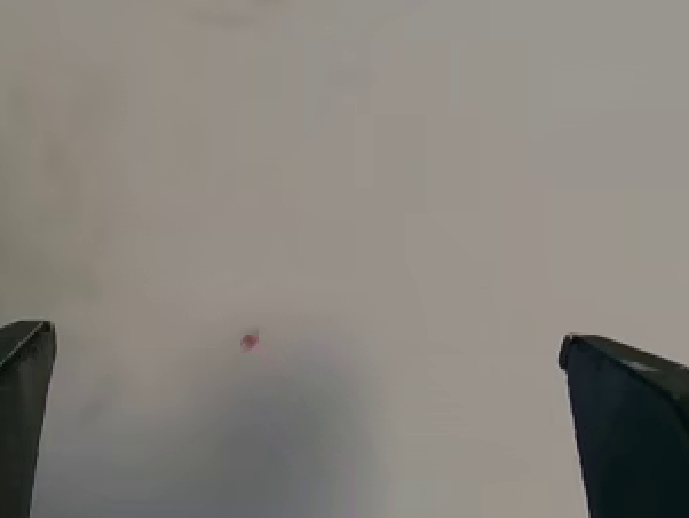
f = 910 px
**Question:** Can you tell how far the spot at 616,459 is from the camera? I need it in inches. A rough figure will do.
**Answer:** ~4 in

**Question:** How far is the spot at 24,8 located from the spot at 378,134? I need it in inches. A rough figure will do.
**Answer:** ~3 in

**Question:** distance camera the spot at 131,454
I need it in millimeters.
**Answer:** ~154 mm

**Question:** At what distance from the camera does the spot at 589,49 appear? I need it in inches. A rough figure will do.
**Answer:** ~7 in

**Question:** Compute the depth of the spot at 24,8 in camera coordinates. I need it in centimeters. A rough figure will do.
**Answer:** ~19 cm

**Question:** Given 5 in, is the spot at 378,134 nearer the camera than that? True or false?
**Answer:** false

